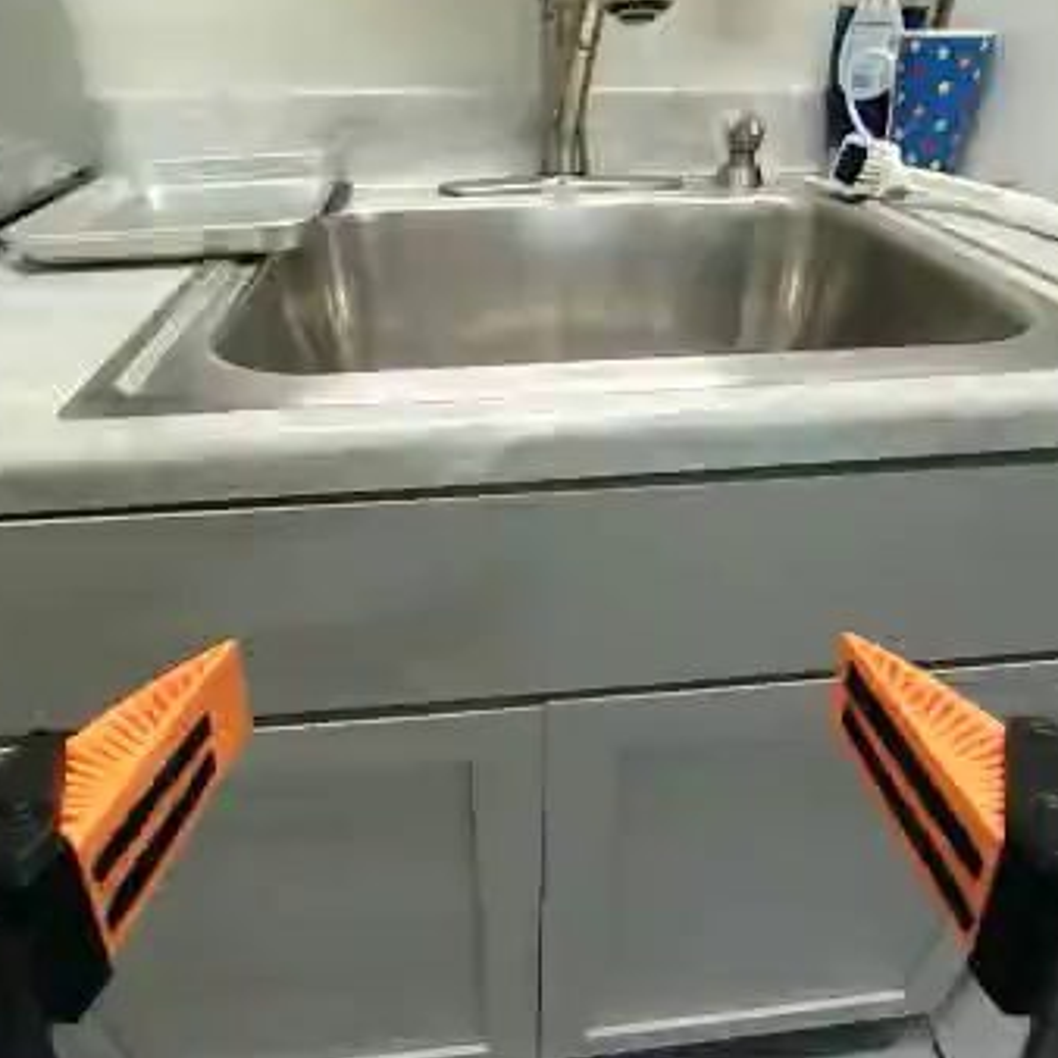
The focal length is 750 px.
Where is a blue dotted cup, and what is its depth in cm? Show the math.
Location: (946, 67)
Opposite edges: (897, 89), (977, 104)
Size in the image = sqrt((977 - 897)^2 + (104 - 89)^2) = 81 px
Real size: about 7.6 cm
Distance = focal length * real size / size in the image = 750 * 7.6 / 81 = 70.4 cm
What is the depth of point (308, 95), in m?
0.803
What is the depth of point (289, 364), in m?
0.578
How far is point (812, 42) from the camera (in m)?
0.839
